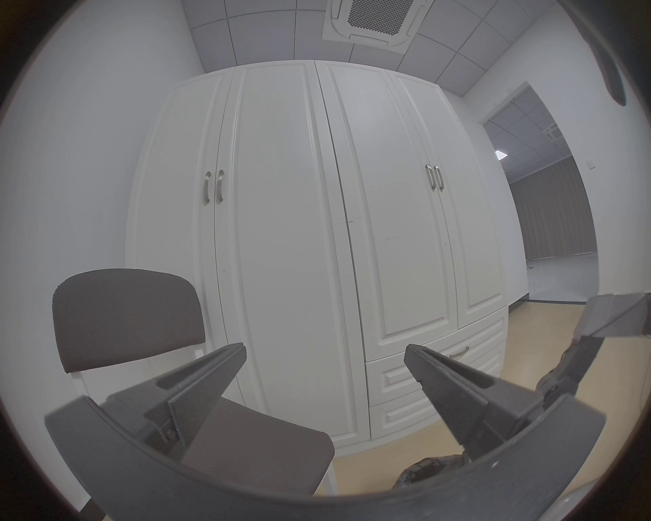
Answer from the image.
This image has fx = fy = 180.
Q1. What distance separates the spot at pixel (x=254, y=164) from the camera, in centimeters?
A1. 49.4 centimeters from the camera.

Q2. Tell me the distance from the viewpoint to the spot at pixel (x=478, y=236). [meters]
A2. Close to 0.600 meters.

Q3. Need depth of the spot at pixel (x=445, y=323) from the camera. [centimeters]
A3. 54.4 centimeters or so.

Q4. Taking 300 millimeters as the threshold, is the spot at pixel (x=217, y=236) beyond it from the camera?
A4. yes

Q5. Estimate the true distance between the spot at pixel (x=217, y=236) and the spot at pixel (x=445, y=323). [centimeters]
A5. Around 81.3 centimeters, point to point.

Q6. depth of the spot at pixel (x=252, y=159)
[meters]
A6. Depth: 0.494 meters.

